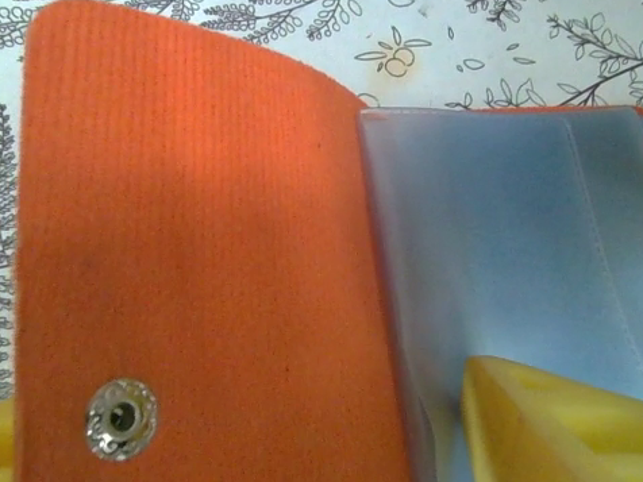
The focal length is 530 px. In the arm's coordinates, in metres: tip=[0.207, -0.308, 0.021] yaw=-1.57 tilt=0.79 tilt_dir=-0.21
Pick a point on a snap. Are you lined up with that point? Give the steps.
Snap: pixel (122, 419)
Where the gripper would land if it went straight down: (305, 386)
Offset right in the image: about -0.028 m
Offset up in the image: about -0.002 m
Image right, in the arm's axes = (cos(yaw), sin(yaw)) = (cos(-1.57), sin(-1.57)) = (0.001, -1.000)
Image up, in the arm's axes = (-sin(yaw), cos(yaw)) = (1.000, 0.001)
Move = offset right * image right + offset up * image up = -0.028 * (0.001, -1.000) + (-0.002) * (1.000, 0.001) = (-0.002, 0.028) m
New position = tip + move = (0.207, -0.308) + (-0.002, 0.028) = (0.205, -0.280) m
Length of the move = sqrt((-0.002)^2 + 0.028^2) = 0.028 m
Lined up (within 0.02 m)? 0.028 >= 0.02, so no
